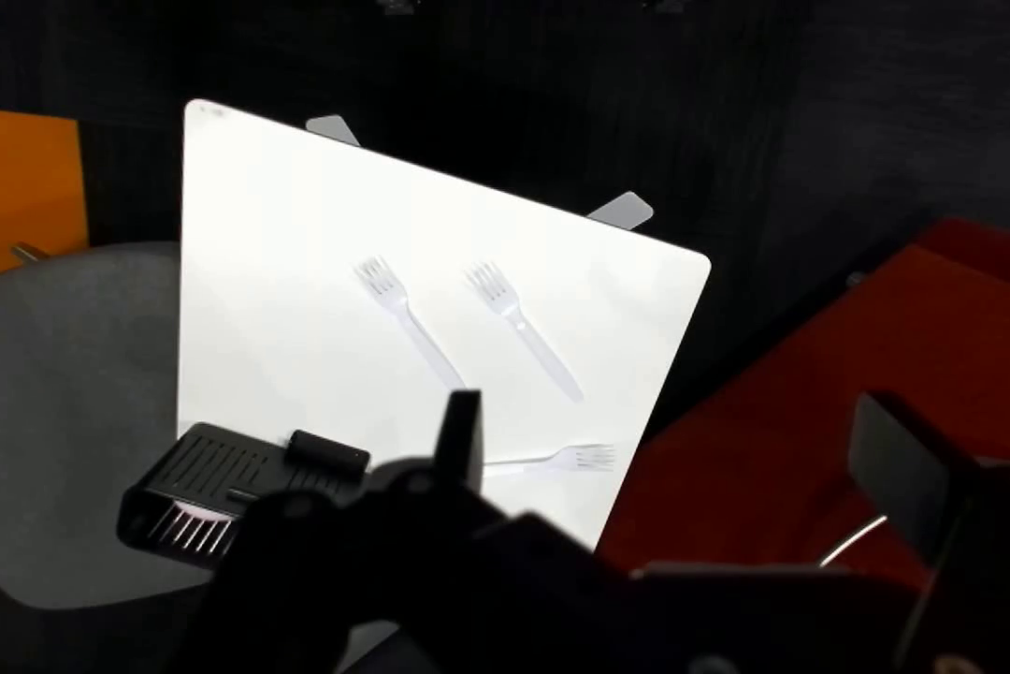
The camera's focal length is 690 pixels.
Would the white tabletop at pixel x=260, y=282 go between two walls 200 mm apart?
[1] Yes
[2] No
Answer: 2
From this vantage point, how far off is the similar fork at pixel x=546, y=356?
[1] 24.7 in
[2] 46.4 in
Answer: 1
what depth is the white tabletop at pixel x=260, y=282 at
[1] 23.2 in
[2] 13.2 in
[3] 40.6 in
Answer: 1
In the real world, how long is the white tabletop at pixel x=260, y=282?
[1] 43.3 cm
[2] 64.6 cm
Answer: 1
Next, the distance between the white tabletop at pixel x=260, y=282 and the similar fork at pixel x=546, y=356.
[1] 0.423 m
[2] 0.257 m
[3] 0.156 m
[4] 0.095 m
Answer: 2
